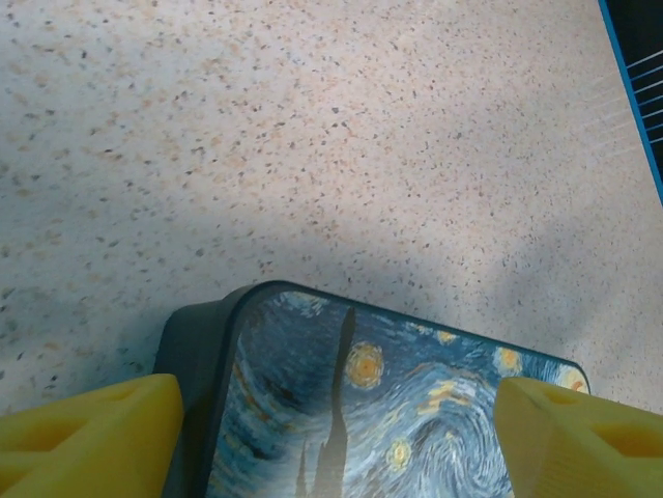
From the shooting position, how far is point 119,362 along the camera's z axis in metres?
0.142

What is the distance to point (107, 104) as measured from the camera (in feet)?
0.505

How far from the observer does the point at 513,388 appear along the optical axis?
84 millimetres

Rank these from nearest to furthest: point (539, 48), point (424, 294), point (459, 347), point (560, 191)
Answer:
point (459, 347), point (424, 294), point (560, 191), point (539, 48)

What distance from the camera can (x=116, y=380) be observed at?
0.141 meters

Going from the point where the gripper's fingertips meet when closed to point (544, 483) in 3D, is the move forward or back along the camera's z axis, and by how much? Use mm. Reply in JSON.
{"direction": "back", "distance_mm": 21}

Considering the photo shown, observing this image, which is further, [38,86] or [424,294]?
[424,294]

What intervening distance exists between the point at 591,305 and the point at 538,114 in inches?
7.04

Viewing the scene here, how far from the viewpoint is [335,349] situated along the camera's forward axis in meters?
0.106

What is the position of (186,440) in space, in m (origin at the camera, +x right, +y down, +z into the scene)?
(-0.033, 0.043, 0.091)

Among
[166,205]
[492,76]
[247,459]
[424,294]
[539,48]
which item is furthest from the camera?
[539,48]

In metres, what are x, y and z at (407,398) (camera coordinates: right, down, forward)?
(0.022, 0.044, 0.117)

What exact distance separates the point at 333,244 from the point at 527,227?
19.3cm

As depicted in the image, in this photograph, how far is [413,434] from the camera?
0.116 metres

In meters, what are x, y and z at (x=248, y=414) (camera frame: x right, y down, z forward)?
(-0.019, 0.037, 0.089)

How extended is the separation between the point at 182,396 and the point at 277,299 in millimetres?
36

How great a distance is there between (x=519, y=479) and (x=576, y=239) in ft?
1.124

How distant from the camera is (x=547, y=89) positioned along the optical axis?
0.382 m

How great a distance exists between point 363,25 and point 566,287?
264 mm

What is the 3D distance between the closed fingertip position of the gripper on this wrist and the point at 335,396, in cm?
1.1

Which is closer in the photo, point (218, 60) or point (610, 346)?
point (218, 60)

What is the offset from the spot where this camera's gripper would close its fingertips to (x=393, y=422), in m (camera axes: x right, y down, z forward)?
(0.016, 0.015, 0.019)

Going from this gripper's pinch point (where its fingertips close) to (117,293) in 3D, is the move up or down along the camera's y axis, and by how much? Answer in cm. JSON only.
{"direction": "up", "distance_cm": 1.8}

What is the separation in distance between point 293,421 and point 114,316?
0.086 meters

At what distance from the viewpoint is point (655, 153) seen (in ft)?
1.858

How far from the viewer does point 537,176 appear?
342 mm

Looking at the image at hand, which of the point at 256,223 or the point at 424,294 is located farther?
the point at 424,294
